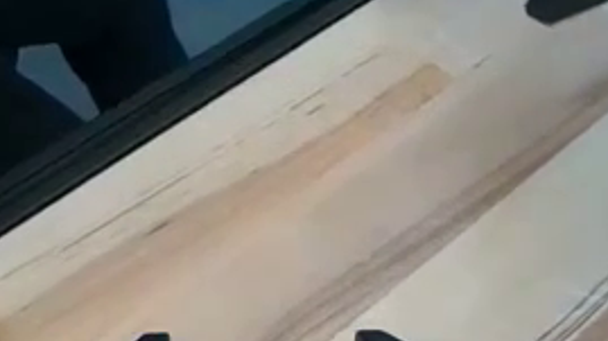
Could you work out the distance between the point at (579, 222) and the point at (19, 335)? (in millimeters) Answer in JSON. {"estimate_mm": 173}
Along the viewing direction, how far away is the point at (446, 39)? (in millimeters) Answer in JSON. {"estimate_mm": 285}
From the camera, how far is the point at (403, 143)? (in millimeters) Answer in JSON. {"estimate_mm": 253}
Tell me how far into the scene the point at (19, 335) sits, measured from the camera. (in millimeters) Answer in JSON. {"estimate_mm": 200}
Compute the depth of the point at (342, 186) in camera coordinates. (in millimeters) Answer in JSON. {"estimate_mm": 241}
